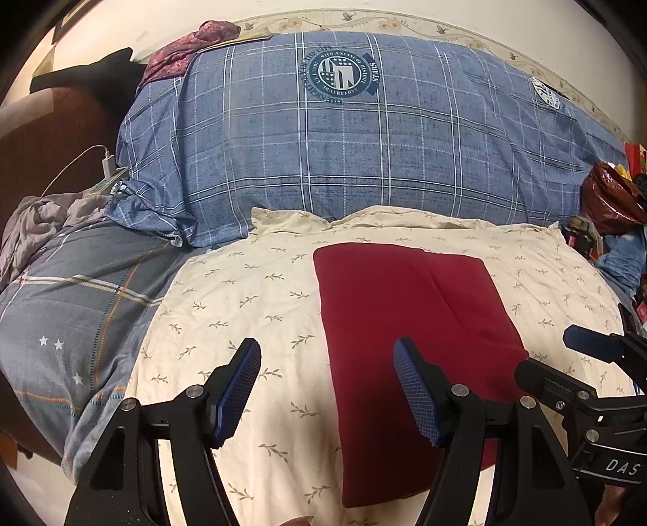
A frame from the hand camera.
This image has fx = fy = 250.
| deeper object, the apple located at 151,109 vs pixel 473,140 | Can't see any apple |
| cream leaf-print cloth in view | YES |
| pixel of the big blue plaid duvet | 364,141 |
